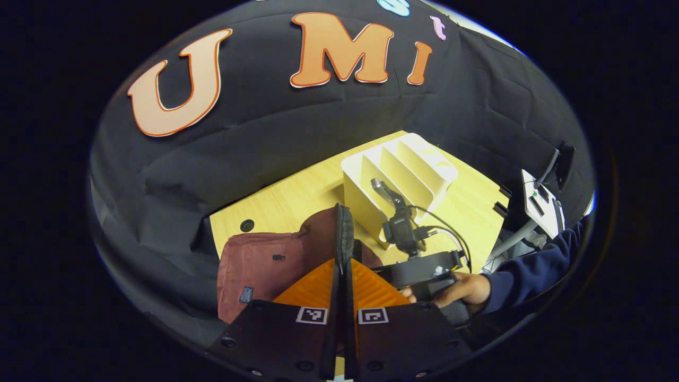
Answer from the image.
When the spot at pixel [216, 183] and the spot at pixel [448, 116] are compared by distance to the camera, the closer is the spot at pixel [216, 183].
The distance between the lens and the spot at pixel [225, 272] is 0.296m.
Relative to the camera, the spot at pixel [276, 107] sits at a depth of 0.381m.
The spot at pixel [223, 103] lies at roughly 0.272m from the camera.
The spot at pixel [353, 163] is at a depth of 0.489m.
